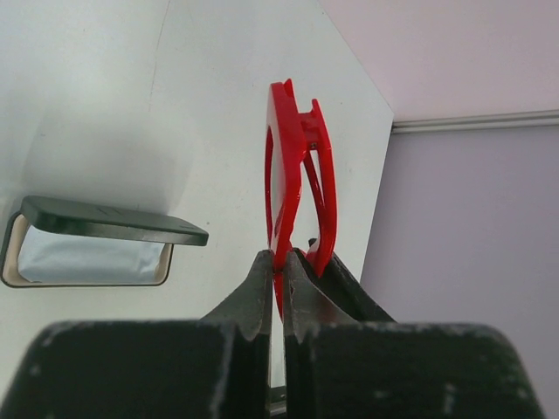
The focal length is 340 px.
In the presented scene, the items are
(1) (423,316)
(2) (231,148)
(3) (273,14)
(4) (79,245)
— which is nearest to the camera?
(4) (79,245)

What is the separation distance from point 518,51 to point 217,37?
1.810 feet

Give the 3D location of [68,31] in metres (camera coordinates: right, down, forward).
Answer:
(-0.199, -0.168, 0.315)

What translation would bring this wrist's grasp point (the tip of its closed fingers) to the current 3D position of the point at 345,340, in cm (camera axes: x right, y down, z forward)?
(0.8, -0.5, -11.6)

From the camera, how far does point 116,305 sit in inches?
14.77

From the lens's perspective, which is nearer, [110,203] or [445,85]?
[110,203]

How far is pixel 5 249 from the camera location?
289mm

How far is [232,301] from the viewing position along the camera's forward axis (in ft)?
0.301

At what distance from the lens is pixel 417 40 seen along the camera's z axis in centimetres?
65.5

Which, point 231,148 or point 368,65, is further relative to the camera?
point 368,65

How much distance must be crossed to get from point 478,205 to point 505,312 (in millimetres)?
251

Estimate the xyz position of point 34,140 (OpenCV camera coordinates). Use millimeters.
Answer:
(-222, -65, 302)

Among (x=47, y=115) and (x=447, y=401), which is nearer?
(x=447, y=401)

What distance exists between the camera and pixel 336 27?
668 millimetres

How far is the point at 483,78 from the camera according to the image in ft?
2.345

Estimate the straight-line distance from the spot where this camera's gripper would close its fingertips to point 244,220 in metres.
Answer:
0.374

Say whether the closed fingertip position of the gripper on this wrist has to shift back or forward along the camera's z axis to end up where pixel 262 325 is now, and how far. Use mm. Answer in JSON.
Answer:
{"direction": "back", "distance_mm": 75}

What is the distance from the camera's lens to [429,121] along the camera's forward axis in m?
0.932

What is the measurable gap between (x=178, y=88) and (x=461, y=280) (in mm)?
740

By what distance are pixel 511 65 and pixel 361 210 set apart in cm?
41.9

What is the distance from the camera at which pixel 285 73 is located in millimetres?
561

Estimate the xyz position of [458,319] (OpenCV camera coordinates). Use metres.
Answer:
(0.406, 0.247, 0.782)

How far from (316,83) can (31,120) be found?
46.7 centimetres

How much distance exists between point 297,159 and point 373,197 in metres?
0.826

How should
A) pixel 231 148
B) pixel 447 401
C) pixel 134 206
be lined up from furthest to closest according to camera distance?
pixel 231 148, pixel 134 206, pixel 447 401

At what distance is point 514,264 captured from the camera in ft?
2.454

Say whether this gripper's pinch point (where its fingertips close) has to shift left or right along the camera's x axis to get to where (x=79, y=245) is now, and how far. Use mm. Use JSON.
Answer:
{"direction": "left", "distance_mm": 201}
